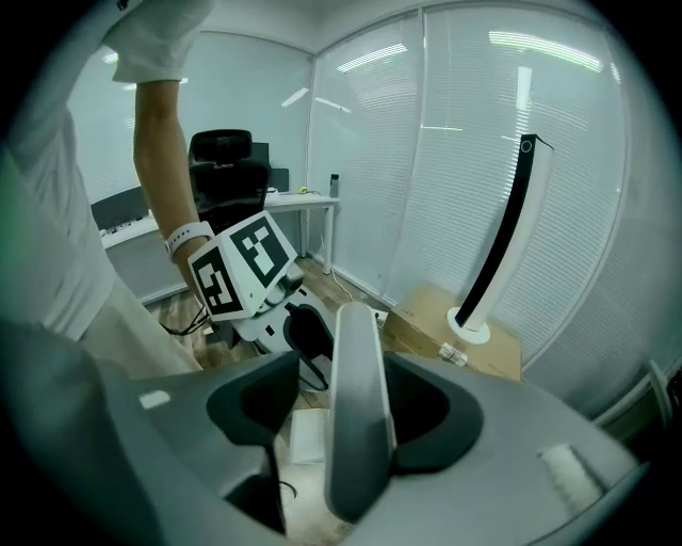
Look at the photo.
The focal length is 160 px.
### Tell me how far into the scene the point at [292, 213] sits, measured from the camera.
About 1737 millimeters.

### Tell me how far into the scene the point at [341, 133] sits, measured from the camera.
About 1099 millimeters.

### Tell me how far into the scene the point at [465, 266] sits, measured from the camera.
About 807 millimeters.

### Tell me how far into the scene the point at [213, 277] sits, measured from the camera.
About 110 millimeters.

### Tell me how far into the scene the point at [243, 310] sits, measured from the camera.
About 110 millimeters.

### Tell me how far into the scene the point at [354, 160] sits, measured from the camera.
About 1115 millimeters.

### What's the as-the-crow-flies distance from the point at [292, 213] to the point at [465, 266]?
About 1698 millimeters.

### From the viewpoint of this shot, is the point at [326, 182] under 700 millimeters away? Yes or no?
No.

